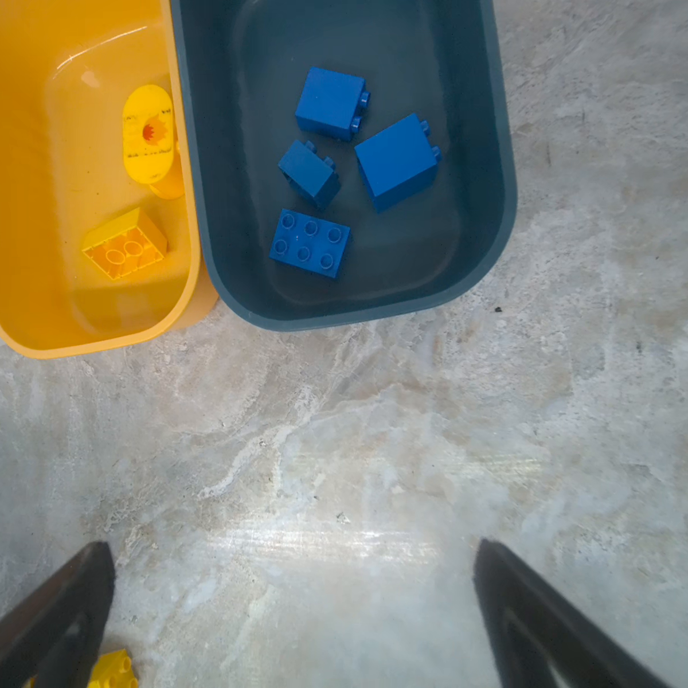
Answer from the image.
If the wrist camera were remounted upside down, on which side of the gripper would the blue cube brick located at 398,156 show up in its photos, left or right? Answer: Left
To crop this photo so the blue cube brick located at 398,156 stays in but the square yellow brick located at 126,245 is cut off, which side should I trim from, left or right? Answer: Left
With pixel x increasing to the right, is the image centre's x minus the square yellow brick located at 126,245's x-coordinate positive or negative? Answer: Positive
